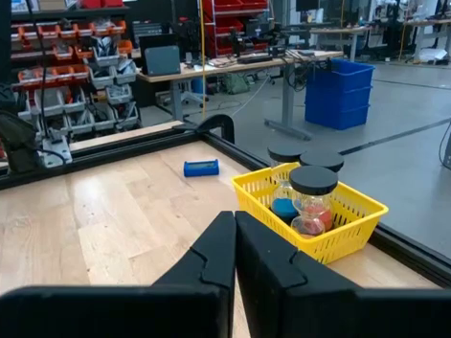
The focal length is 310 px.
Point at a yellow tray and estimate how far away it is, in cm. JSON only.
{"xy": [319, 248], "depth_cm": 30.2}
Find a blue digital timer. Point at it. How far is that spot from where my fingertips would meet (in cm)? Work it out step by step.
Where the fingertips would meet: at (232, 221), depth: about 10.9 cm
Blue digital timer: at (197, 169), depth: about 54.6 cm
Ahead = object depth - fingertip depth = 54.6 - 10.9 = 43.7 cm
Right of the fingertips: about -1.9 cm
Down from the fingertips: about -1.8 cm
Straight-line distance = sqrt(ahead^2 + right^2 + down^2) = sqrt(43.7^2 + (-1.9)^2 + (-1.8)^2) = 43.8 cm
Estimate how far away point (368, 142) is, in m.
2.65
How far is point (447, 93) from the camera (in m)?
3.73
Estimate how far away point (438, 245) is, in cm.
150.6
